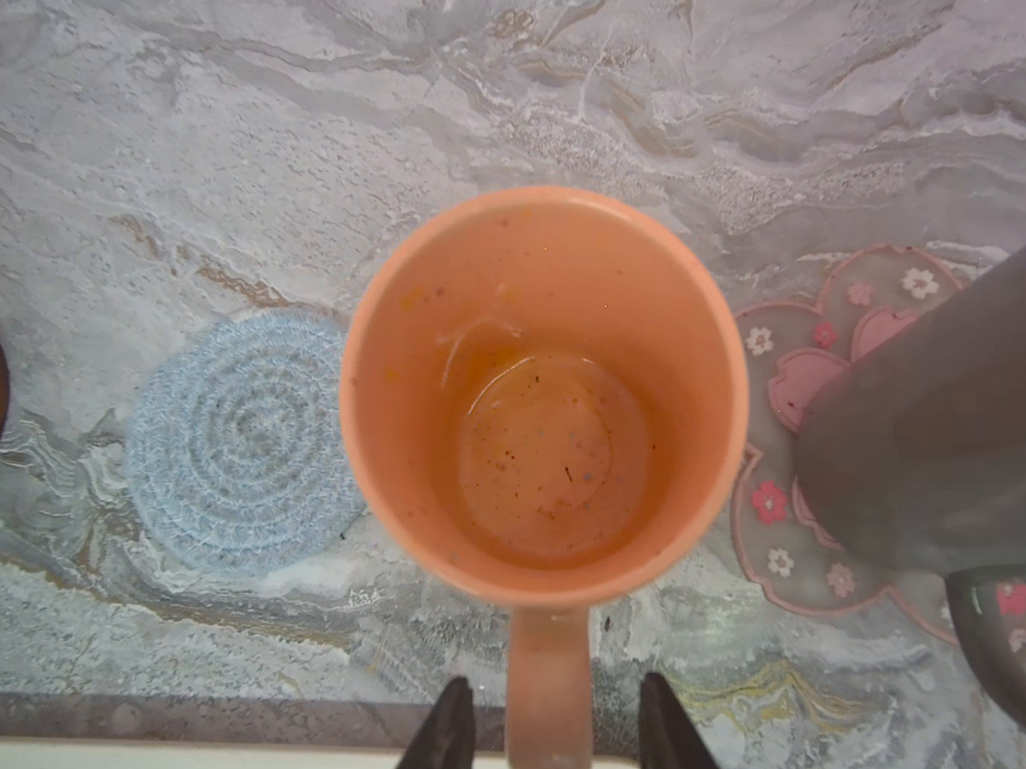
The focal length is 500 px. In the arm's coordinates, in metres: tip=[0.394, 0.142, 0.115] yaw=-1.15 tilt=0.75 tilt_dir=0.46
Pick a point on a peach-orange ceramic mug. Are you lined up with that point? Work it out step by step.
Peach-orange ceramic mug: at (546, 369)
Where the gripper would land if it went straight down: (549, 691)
Offset right in the picture: about -0.004 m
Offset up in the picture: about 0.095 m
Picture right, in the arm's axes = (cos(yaw), sin(yaw)) = (cos(-1.15), sin(-1.15)) = (0.408, -0.913)
Picture up, in the arm's axes = (-sin(yaw), cos(yaw)) = (0.913, 0.408)
Move = offset right * picture right + offset up * picture up = -0.004 * (0.408, -0.913) + 0.095 * (0.913, 0.408) = (0.085, 0.042) m
Target = tip + move = (0.394, 0.142) + (0.085, 0.042) = (0.479, 0.184) m
Length of the move = sqrt(0.085^2 + 0.042^2) = 0.095 m
Lined up (within 0.02 m)? 0.095 >= 0.02, so no
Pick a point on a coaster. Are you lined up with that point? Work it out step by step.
Coaster: at (245, 495)
Where the gripper would land if it went straight down: (549, 691)
Offset right in the picture: about -0.124 m
Offset up in the picture: about 0.050 m
Picture right, in the arm's axes = (cos(yaw), sin(yaw)) = (cos(-1.15), sin(-1.15)) = (0.408, -0.913)
Picture up, in the arm's axes = (-sin(yaw), cos(yaw)) = (0.913, 0.408)
Move = offset right * picture right + offset up * picture up = -0.124 * (0.408, -0.913) + 0.050 * (0.913, 0.408) = (-0.005, 0.134) m
Target = tip + move = (0.394, 0.142) + (-0.005, 0.134) = (0.389, 0.276) m
Length of the move = sqrt((-0.005)^2 + 0.134^2) = 0.134 m
Lined up (within 0.02 m)? 0.134 >= 0.02, so no
